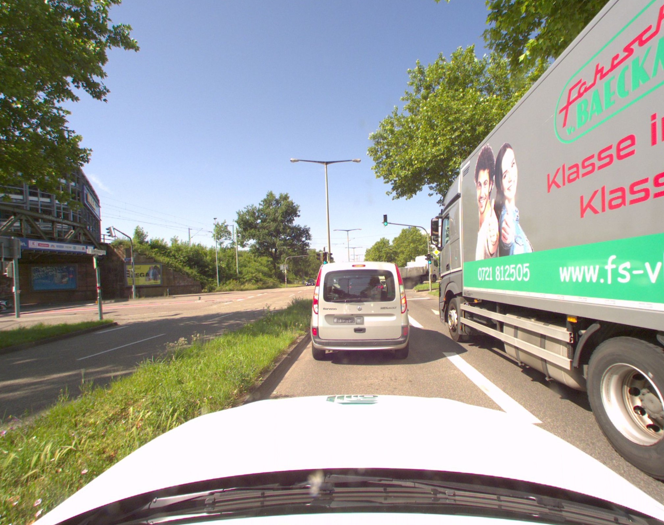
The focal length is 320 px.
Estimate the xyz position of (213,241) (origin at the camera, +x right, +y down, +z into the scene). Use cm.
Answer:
(-2062, -362, 5715)

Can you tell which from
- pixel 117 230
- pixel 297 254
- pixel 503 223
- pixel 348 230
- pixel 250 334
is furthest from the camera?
pixel 297 254

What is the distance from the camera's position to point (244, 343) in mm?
6087

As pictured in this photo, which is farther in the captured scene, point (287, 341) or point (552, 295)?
point (287, 341)

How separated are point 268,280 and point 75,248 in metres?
28.1

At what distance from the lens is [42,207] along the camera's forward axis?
224ft

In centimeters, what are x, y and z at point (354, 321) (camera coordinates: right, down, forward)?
(38, 98, 524)

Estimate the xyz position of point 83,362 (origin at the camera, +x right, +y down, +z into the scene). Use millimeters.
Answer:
(-5208, 2084, 6905)

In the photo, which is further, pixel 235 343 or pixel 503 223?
pixel 235 343

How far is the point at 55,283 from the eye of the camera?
119 feet

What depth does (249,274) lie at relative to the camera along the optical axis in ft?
168

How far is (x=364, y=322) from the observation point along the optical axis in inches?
211

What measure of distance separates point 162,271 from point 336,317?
41.9m

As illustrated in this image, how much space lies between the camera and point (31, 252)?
101ft

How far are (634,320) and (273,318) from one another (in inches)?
333

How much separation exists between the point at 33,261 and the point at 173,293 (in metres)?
13.8

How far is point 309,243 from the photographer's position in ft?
257

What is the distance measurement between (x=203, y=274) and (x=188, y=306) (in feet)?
79.0

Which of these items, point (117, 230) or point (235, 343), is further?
point (117, 230)

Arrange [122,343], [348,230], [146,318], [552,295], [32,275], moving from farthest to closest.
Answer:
[348,230] > [32,275] > [146,318] > [122,343] > [552,295]

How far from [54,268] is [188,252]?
46.0 feet

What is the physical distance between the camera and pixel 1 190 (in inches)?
483

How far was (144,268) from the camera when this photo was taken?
4025cm
